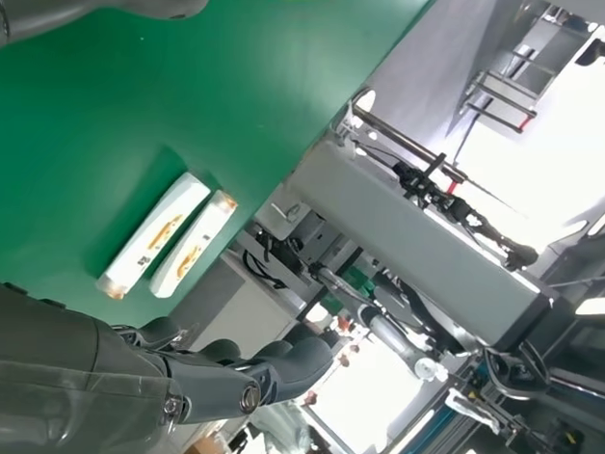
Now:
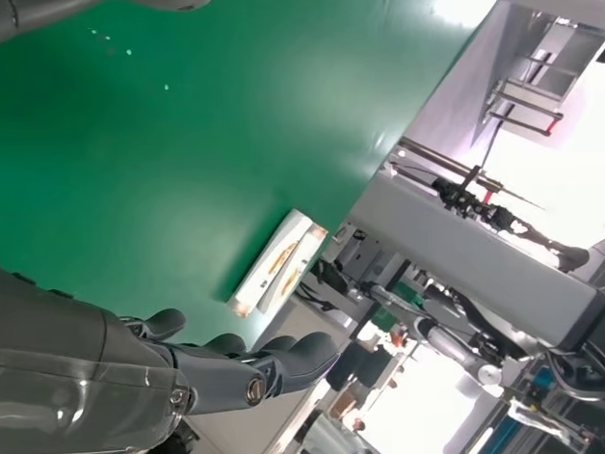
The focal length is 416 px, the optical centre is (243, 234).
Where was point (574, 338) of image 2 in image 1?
[511, 338]
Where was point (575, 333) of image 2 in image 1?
[513, 333]
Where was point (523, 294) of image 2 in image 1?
[467, 290]
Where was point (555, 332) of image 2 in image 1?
[492, 331]
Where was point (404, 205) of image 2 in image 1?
[358, 187]
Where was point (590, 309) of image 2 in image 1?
[529, 311]
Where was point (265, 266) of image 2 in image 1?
[143, 240]
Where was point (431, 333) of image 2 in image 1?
[373, 322]
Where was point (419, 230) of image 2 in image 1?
[370, 215]
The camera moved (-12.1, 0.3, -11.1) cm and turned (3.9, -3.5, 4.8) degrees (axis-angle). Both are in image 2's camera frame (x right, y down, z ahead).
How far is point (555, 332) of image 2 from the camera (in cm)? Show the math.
Same point in image 1: (492, 331)
Lens distortion: small
Without the rotation = (492, 331) rotated by (-3.9, 3.5, -4.8) degrees = (542, 342)
Shift in x = 542 - 555 = -13 px
Pixels from centre = 542 - 243 = 299 px
Depth = (focal length · move right - pixels from centre · move ahead) / shift = (416 · (-12.1) - 299 · (-11.1)) / (-13) = (-5033.6 - (-3318.9)) / (-13) = -1714.7 / (-13) = 131.9 cm
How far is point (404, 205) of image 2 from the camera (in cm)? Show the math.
Same point in image 1: (358, 187)
Lens distortion: small
Without the rotation = (358, 187) rotated by (-3.9, 3.5, -4.8) degrees = (382, 204)
Shift in x = 382 - 404 = -22 px
Pixels from centre = 382 - 243 = 139 px
Depth = (focal length · move right - pixels from centre · move ahead) / shift = (416 · (-12.1) - 139 · (-11.1)) / (-22) = (-5033.6 - (-1542.9)) / (-22) = -3490.7 / (-22) = 158.7 cm
